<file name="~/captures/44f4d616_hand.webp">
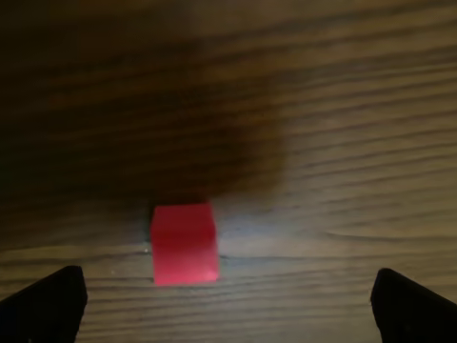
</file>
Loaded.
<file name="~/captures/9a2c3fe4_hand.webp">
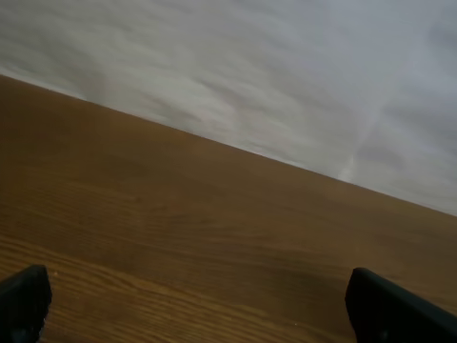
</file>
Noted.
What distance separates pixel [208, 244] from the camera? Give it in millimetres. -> Its depth is about 371mm.
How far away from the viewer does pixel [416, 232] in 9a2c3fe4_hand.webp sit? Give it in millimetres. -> Maybe 589mm.
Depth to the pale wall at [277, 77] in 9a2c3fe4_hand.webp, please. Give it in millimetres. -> 585mm from the camera.
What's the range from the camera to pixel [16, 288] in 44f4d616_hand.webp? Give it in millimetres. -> Looks like 142mm.
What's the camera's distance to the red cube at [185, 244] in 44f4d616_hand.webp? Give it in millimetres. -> That's 120mm.
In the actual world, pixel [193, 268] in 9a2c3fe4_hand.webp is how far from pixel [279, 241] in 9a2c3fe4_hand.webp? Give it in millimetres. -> I'd say 142mm.
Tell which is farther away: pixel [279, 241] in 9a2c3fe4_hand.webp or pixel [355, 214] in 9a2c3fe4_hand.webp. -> That would be pixel [355, 214] in 9a2c3fe4_hand.webp.
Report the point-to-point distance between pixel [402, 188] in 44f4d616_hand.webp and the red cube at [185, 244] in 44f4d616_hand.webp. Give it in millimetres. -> It's about 117mm.
